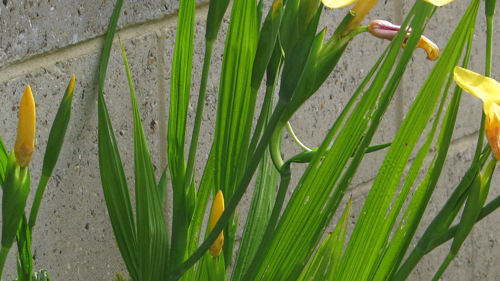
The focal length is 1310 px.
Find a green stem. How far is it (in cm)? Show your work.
Pixel: (238, 189)
Edge pixels: (180, 276), (285, 103)
Apparent size = √((285 - 180)² + (276 - 103)²) = 202 px
True size ≈ 14.6 cm
Depth = focal length · true size / apparent size = 1310 · 14.6 / 202 = 94.7 cm
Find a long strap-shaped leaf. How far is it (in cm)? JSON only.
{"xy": [113, 158], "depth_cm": 123.0}
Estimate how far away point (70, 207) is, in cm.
134.4
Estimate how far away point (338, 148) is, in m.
1.059
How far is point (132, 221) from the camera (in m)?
1.233
